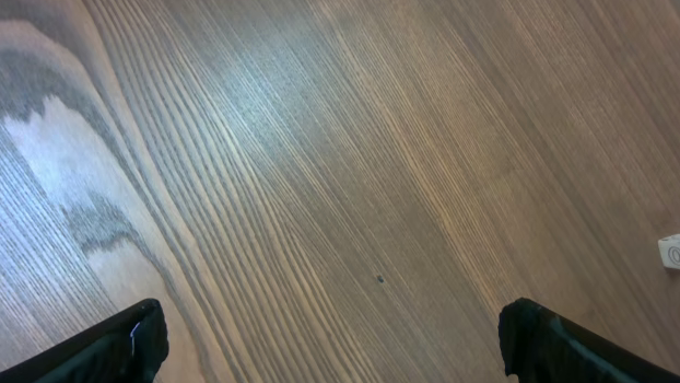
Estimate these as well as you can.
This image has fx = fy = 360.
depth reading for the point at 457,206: 34.0 cm
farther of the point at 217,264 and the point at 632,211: the point at 632,211
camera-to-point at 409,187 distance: 33.4 cm
